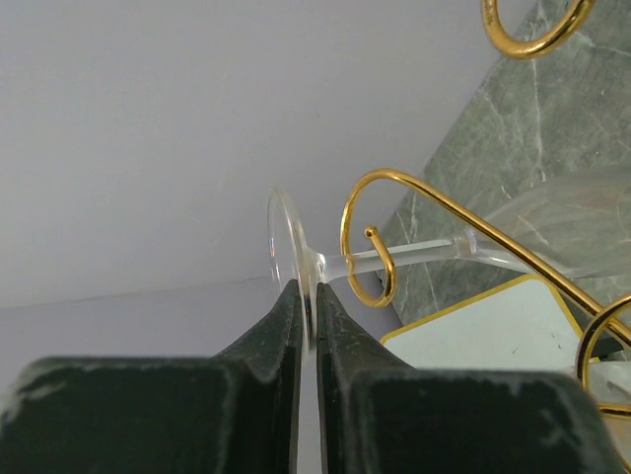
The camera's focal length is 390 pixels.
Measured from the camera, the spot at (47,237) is 17 inches away.
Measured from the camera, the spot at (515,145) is 18 inches away.
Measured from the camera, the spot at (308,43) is 15 inches away.
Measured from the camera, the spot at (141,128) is 15 inches away.
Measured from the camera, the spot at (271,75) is 15 inches away.
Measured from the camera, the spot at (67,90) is 13 inches away.
